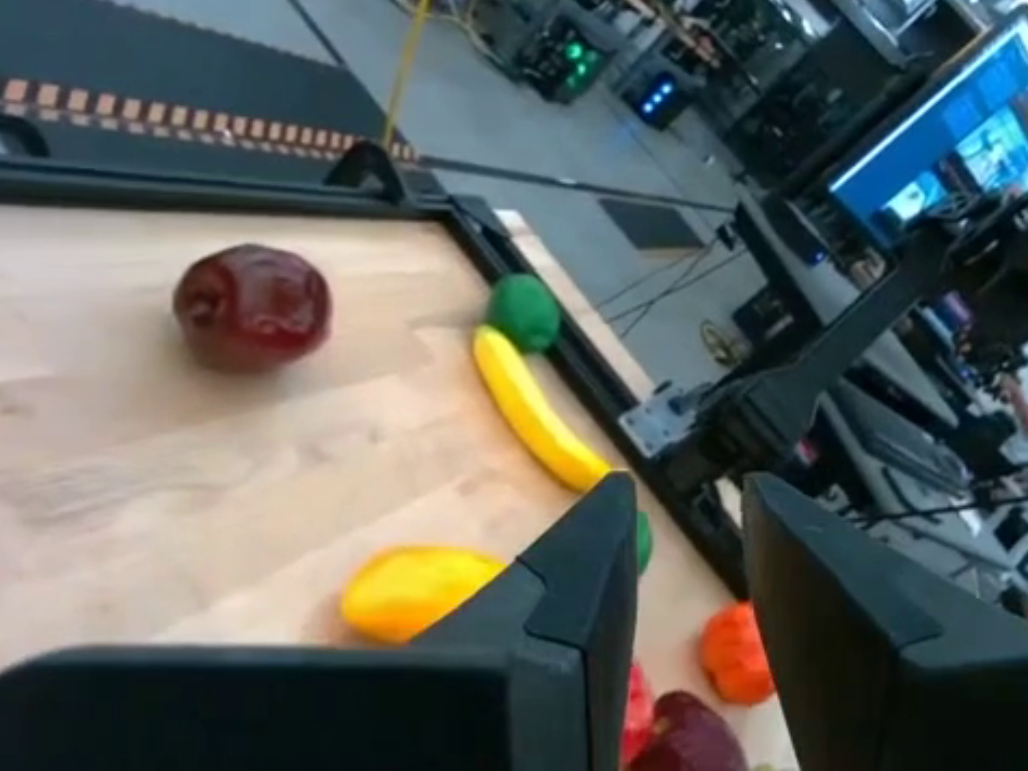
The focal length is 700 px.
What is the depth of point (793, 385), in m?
0.66
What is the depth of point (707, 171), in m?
5.80
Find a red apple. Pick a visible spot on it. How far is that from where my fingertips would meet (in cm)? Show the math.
Where the fingertips would meet: at (684, 511), depth ~ 11.0 cm
Red apple: at (251, 299), depth ~ 38.1 cm
Ahead = object depth - fingertip depth = 38.1 - 11.0 = 27.1 cm
Right of the fingertips ~ -21.1 cm
Down from the fingertips ~ -6.8 cm
Total distance = sqrt(ahead**2 + right**2 + down**2) = sqrt(27.1**2 + (-21.1)**2 + (-6.8)**2) = 35.0 cm
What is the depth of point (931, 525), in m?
1.14
